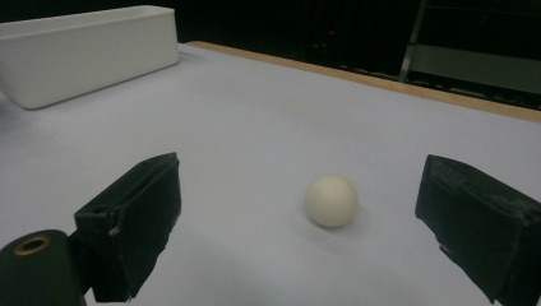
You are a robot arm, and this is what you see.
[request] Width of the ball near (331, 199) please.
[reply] That'd be about 4.0 cm.
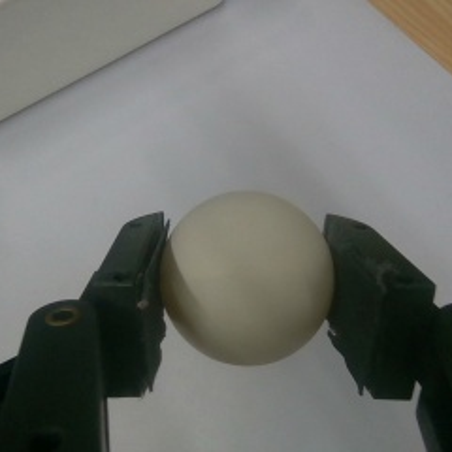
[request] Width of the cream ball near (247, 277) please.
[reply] That'd be about 3.8 cm.
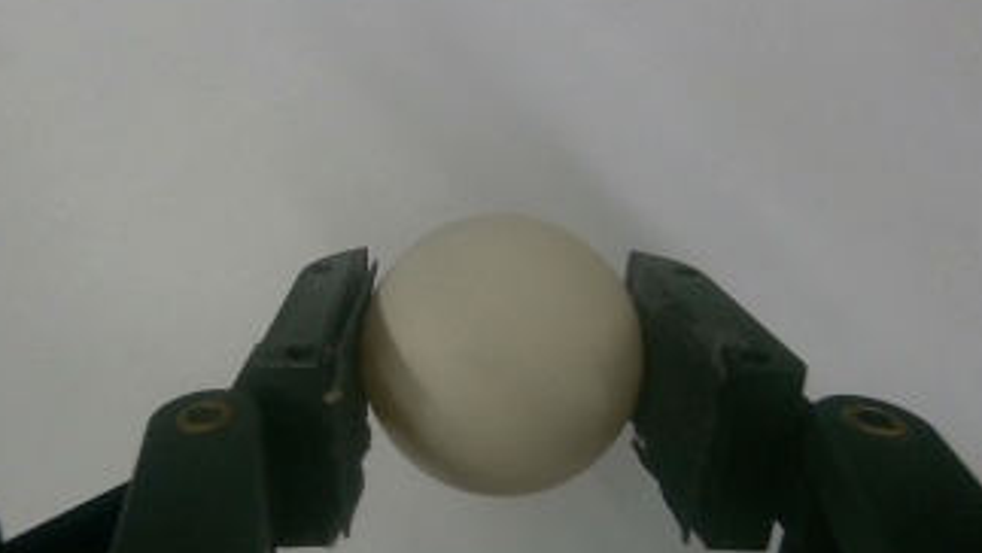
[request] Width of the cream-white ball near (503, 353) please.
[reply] That'd be about 3.8 cm.
